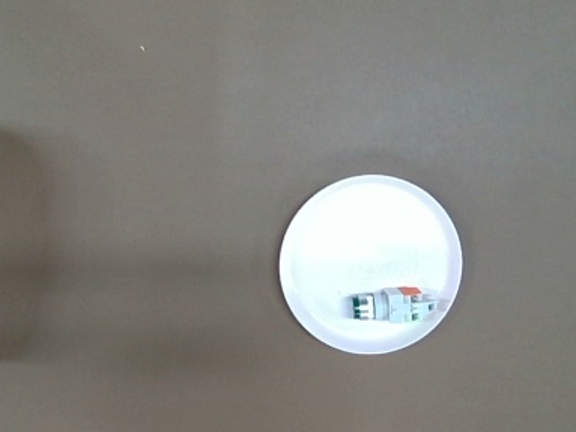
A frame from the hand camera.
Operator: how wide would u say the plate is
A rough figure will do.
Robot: 0.18 meters
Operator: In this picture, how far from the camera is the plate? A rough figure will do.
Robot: 0.60 meters
